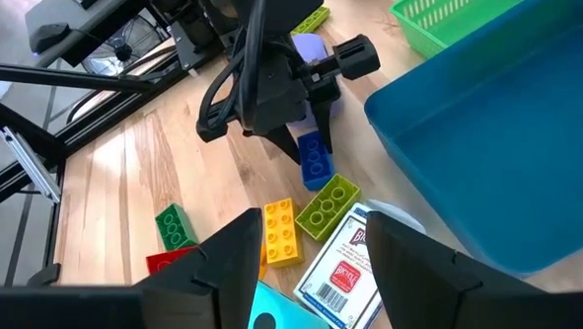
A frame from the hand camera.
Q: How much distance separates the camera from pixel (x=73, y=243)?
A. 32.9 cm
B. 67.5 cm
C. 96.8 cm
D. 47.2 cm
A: D
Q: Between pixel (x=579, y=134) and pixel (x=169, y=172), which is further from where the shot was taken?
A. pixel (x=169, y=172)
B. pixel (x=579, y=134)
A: A
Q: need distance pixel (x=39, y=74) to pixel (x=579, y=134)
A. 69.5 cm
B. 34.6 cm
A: A
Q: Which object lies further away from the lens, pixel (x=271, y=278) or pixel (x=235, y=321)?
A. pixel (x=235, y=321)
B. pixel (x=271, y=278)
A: B
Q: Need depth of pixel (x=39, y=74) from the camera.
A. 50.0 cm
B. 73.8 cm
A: A
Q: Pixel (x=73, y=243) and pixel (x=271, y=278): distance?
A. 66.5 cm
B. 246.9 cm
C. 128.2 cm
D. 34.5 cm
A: D
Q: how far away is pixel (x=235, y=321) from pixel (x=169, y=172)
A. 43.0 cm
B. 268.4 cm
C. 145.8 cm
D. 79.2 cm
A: A
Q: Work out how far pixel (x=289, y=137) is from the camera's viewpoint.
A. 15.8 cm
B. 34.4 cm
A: B
